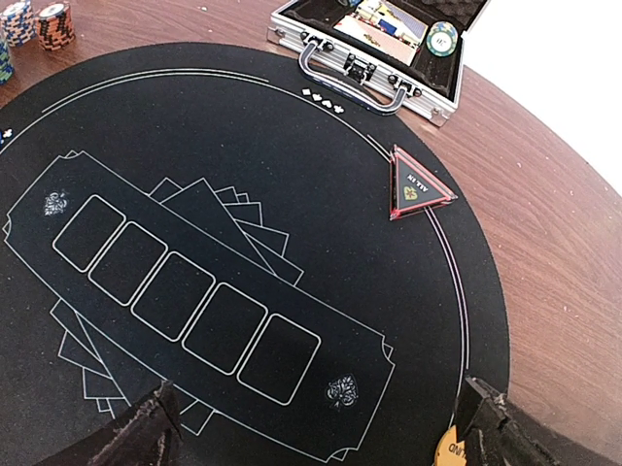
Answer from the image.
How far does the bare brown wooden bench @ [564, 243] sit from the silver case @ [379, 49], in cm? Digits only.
29.6
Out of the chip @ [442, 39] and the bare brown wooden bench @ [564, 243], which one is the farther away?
chip
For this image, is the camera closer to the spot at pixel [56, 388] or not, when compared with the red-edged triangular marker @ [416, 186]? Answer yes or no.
Yes
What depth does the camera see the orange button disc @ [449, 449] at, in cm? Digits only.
17.0
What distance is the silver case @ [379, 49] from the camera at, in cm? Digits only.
30.3
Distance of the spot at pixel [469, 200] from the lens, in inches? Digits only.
10.9
